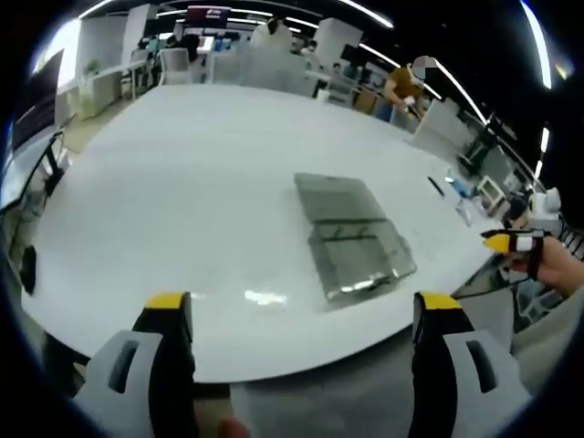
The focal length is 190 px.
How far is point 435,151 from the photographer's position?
1.160 metres

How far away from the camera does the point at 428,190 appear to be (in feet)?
2.095

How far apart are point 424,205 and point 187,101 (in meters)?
0.961

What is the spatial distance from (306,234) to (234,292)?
6.02 inches

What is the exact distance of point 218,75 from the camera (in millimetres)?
1413

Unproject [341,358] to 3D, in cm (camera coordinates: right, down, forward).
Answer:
(5.4, 19.2, 19.7)

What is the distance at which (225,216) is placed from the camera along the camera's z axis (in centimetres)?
29.9

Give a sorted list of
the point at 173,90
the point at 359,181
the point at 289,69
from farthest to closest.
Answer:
the point at 289,69, the point at 173,90, the point at 359,181

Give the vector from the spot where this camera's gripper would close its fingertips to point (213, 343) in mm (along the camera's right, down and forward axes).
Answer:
(-98, 102, 46)

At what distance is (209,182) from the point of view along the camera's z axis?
338 millimetres

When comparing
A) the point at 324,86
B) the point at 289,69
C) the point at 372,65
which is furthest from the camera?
the point at 372,65

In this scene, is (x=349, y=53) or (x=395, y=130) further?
(x=349, y=53)

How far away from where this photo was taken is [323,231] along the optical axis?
307 mm

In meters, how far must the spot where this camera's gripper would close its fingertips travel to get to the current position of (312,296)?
0.145

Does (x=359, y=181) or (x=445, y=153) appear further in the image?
(x=445, y=153)

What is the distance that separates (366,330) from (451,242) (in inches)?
17.05

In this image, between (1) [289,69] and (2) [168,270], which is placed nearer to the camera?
(2) [168,270]

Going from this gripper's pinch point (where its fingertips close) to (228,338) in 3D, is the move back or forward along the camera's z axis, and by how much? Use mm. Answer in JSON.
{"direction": "forward", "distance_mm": 56}

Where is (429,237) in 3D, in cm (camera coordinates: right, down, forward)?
(34.0, 6.8, 42.9)

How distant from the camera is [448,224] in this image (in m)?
0.521

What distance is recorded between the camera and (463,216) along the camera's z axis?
60.8cm

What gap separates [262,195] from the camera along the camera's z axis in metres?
0.355

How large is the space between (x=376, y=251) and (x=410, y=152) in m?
0.824

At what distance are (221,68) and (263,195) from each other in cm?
182.4

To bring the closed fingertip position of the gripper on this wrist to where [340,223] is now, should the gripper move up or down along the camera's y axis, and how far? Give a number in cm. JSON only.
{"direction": "up", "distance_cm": 3.2}

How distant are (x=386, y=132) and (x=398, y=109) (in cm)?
55.6

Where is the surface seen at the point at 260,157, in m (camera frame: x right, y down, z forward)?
(-0.095, -0.129, 0.439)
